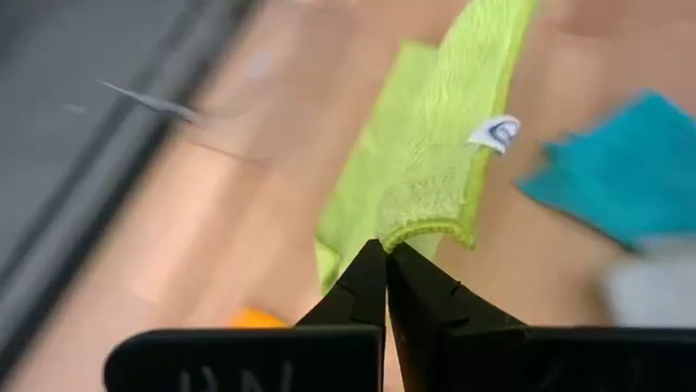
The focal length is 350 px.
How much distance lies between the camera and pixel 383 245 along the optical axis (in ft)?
0.331

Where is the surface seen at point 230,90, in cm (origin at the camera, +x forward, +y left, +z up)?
(42.6, 14.7, 13.1)

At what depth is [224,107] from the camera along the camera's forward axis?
0.417 m

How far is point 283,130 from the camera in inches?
15.39

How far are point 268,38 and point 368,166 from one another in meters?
0.235

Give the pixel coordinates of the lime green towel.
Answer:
(432,163)

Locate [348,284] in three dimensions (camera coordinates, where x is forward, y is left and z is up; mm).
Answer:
(75, 1, -18)

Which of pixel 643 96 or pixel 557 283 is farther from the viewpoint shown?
pixel 643 96

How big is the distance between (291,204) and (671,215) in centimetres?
32.6

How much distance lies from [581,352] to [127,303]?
396 millimetres

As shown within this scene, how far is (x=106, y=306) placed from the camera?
0.341 metres

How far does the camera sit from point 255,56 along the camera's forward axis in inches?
17.43

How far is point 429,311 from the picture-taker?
0.064 meters

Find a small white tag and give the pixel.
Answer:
(494,133)

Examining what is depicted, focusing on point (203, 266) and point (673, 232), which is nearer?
point (673, 232)

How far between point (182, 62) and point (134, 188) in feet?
0.536

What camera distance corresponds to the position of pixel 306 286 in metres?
0.318

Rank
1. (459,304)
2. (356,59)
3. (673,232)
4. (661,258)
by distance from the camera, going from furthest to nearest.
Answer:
(356,59) > (673,232) > (661,258) > (459,304)

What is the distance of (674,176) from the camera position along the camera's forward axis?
292 millimetres
